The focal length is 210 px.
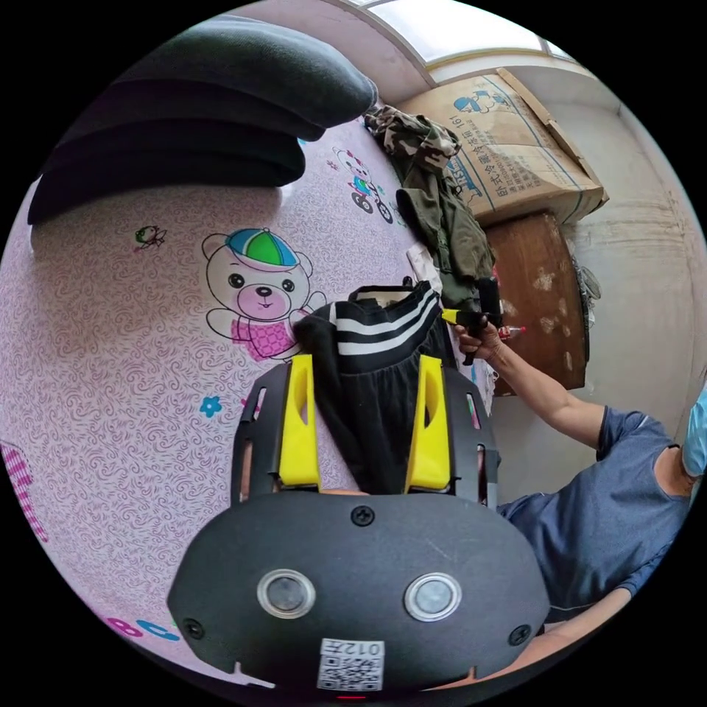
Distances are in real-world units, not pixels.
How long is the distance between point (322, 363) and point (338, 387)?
0.028m

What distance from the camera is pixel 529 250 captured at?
2.726 feet

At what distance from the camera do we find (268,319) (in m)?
0.175

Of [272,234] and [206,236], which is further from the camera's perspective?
[272,234]

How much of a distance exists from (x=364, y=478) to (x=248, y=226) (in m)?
0.302

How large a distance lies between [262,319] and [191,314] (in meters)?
0.062

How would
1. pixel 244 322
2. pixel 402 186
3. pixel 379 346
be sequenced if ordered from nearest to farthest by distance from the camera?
pixel 244 322
pixel 379 346
pixel 402 186

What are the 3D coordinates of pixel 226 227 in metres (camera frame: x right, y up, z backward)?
(-0.121, 0.121, -0.146)

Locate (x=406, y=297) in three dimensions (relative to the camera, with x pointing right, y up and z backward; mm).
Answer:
(74, 95, -304)

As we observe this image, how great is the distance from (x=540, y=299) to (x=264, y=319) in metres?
1.384

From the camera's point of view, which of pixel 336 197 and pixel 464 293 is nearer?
pixel 336 197

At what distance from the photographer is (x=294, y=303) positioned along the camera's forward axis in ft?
0.649

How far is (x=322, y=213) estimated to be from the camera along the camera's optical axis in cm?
23.9

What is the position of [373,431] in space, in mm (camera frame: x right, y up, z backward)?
(17, -74, -207)

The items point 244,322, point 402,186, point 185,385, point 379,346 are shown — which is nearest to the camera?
point 185,385

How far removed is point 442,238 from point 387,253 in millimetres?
337

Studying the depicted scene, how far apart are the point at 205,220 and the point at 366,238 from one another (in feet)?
0.794

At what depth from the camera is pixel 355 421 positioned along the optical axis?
7.99 inches

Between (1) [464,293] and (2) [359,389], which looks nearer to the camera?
(2) [359,389]

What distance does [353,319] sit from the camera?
0.200m

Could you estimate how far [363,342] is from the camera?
208mm

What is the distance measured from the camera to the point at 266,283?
0.578 ft

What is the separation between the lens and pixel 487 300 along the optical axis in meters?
0.395
